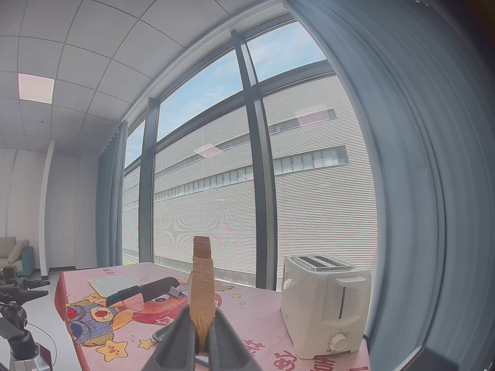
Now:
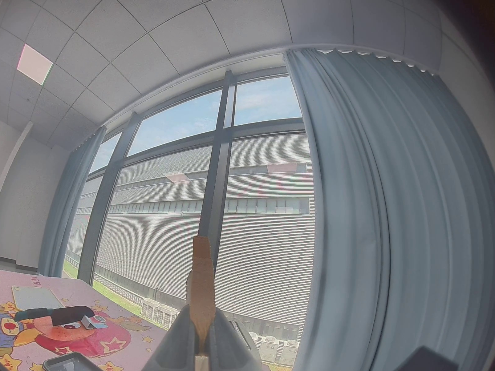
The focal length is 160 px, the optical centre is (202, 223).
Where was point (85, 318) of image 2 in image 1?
[172, 288]
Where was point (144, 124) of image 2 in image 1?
[163, 106]
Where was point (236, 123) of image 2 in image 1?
[259, 79]
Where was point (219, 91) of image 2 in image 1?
[231, 53]
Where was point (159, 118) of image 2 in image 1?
[177, 96]
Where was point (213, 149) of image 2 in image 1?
[248, 109]
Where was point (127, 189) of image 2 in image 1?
[166, 174]
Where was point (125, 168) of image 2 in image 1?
[159, 153]
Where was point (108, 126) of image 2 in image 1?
[129, 119]
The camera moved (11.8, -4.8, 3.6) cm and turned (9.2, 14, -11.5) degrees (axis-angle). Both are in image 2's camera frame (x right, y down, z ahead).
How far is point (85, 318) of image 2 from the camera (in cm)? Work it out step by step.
In image 1: (172, 288)
Lens distortion: too large to triangulate
Depth by eye ≈ 42.2 cm
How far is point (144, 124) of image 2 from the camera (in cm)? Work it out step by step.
In image 1: (163, 106)
Lens distortion: too large to triangulate
Depth by eye ≈ 196.2 cm
